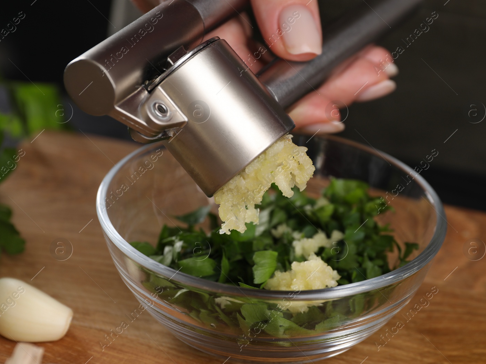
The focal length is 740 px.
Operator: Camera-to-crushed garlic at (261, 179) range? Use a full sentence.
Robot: The distance between the lens and the crushed garlic at (261, 179) is 0.276 meters.
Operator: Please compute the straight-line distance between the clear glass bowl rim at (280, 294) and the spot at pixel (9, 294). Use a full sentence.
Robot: As the crow flies, the clear glass bowl rim at (280, 294) to the spot at pixel (9, 294) is 0.124 meters.
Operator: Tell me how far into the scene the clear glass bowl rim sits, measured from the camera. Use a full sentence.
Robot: The distance between the lens and the clear glass bowl rim is 0.260 meters.
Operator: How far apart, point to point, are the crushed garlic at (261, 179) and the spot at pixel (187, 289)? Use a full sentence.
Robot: The 3D distance between the crushed garlic at (261, 179) and the spot at pixel (187, 289) comes to 0.048 meters.
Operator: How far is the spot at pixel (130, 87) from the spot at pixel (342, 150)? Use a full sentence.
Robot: From the spot at pixel (130, 87) to the spot at pixel (342, 150) it is 0.146 meters.
